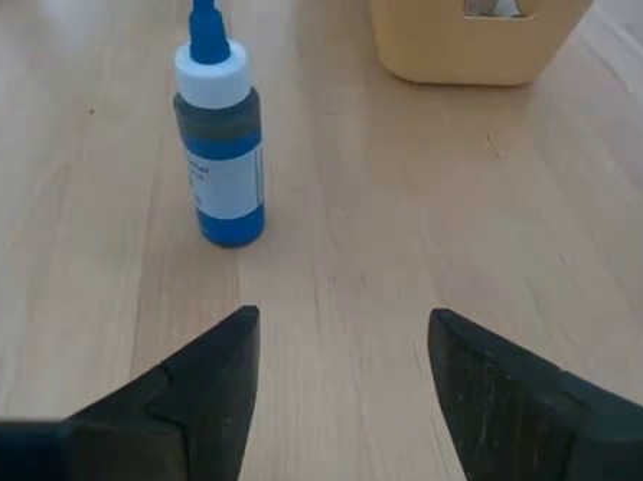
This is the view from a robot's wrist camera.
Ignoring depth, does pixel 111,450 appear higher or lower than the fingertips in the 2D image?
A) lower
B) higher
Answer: A
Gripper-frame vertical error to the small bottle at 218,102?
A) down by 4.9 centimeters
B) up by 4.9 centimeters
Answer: B
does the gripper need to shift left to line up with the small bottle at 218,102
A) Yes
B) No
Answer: A
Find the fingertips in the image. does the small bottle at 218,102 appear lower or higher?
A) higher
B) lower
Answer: A
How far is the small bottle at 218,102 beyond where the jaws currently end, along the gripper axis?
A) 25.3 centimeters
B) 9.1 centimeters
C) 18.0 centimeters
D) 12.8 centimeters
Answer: B
